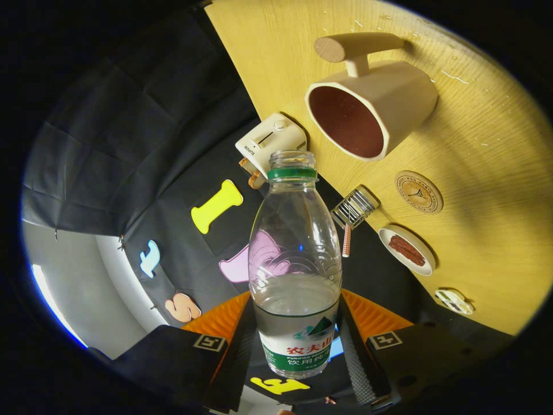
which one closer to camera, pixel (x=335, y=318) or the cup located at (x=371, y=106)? That's the cup located at (x=371, y=106).
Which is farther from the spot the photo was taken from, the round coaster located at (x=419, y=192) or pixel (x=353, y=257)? Pixel (x=353, y=257) is further.
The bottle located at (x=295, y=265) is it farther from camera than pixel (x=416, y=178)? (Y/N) N
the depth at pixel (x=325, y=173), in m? Estimated at 0.521 m.
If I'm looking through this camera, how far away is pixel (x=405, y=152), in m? Close to 0.207 m.
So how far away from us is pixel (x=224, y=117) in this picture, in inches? That's 33.5 in.
